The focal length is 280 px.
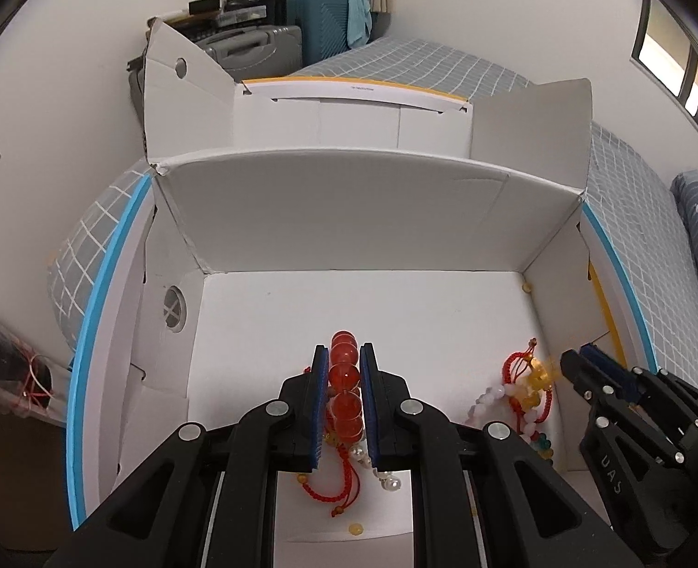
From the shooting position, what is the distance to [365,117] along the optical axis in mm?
339

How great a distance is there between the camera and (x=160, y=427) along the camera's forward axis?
0.13m

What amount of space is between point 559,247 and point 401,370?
0.619ft

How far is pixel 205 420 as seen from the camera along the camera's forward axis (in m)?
0.17

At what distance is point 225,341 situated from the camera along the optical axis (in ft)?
0.68

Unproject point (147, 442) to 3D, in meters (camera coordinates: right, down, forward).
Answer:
(-0.117, 0.092, 0.116)

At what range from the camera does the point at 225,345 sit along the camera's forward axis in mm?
207

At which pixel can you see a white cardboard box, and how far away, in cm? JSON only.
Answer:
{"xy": [344, 214], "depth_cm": 19.5}

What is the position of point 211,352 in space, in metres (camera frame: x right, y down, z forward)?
(-0.109, 0.054, 0.202)

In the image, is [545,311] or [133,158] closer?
[545,311]

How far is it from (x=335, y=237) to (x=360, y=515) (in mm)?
209

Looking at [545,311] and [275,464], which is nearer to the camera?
[275,464]

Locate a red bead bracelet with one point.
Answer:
(344,377)

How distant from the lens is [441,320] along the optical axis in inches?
9.31

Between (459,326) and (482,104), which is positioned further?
(482,104)

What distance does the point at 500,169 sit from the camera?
165 millimetres

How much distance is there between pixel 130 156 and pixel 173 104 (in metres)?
0.68

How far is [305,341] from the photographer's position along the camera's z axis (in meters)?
0.22

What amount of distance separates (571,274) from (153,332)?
0.33 m
